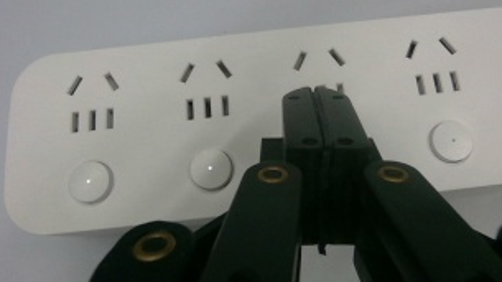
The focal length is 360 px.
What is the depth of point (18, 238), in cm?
14.8
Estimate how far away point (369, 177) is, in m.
0.074
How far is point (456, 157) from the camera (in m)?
0.123
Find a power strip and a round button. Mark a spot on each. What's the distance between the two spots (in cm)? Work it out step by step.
Power strip: pixel (140, 121), depth ≈ 12.8 cm
Round button: pixel (451, 137), depth ≈ 12.5 cm
Gap in the image plane ≈ 11.0 cm
Depth gap = 12.8 - 12.5 = 0.3 cm
Distance = sqrt(gap in the image plane^2 + depth gap^2) = sqrt(11.0^2 + 0.3^2) = 11.0 cm
